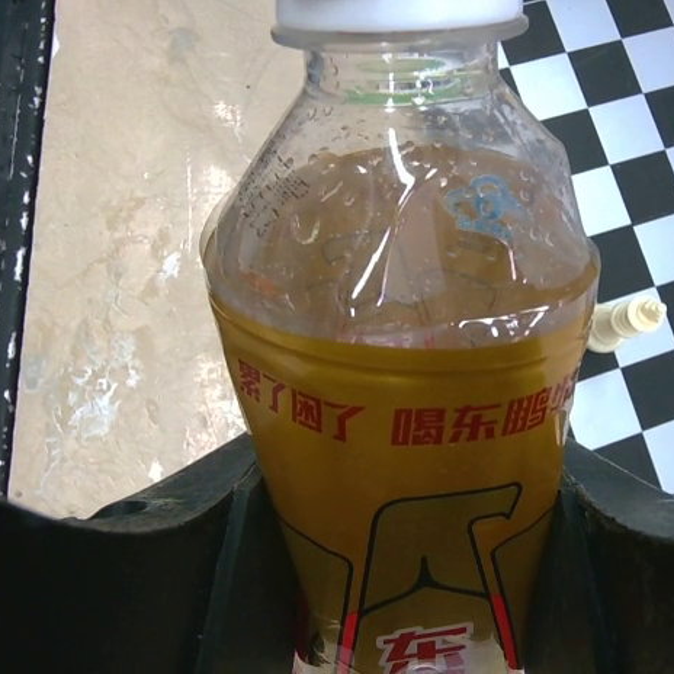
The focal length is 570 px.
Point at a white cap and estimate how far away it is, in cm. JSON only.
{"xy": [329, 6], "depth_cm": 5.9}
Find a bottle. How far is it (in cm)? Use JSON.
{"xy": [403, 263], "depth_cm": 6.5}
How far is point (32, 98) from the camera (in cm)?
30.8
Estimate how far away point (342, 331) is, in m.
0.06
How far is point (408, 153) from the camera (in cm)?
6.8
